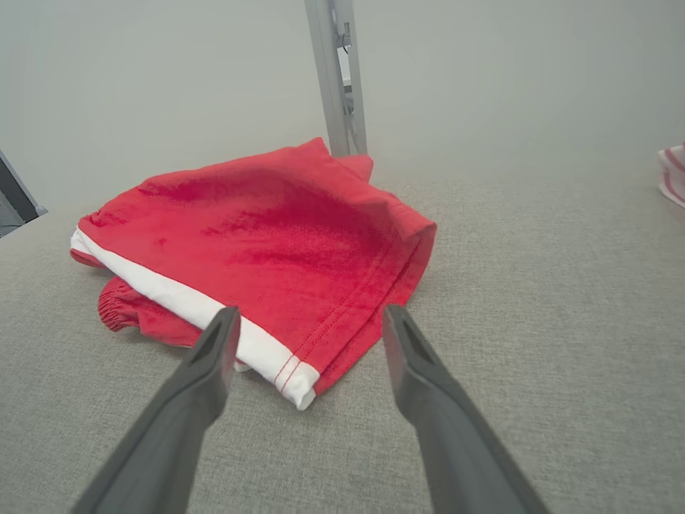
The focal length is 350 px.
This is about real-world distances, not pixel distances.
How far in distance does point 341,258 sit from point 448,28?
53.2 cm

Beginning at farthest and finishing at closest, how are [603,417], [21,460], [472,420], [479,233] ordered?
[479,233] > [21,460] > [603,417] > [472,420]

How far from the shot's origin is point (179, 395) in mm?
69

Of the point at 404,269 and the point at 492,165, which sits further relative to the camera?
the point at 492,165

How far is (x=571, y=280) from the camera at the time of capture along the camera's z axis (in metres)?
0.209

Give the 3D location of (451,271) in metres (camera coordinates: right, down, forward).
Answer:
(0.068, 0.010, 0.229)

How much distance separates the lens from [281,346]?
16.1 cm

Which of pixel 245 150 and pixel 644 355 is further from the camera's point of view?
pixel 245 150

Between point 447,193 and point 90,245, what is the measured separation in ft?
0.985

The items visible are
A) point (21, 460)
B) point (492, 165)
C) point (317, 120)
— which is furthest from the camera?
point (317, 120)

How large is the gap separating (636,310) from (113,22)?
2.929 ft

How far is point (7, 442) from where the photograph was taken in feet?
0.576

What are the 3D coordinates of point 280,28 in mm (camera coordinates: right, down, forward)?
(-107, -386, 616)

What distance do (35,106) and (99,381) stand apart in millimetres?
959

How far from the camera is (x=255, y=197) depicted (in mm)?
230

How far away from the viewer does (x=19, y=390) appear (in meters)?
0.202

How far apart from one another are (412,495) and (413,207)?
22.4cm

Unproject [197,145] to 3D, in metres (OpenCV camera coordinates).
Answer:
(-0.322, -0.248, 0.772)

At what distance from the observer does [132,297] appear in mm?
204

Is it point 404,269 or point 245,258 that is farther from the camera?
point 245,258

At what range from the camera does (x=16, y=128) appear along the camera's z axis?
33.45 inches

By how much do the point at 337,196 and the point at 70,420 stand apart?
199mm

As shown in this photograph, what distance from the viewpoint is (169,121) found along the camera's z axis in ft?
2.461
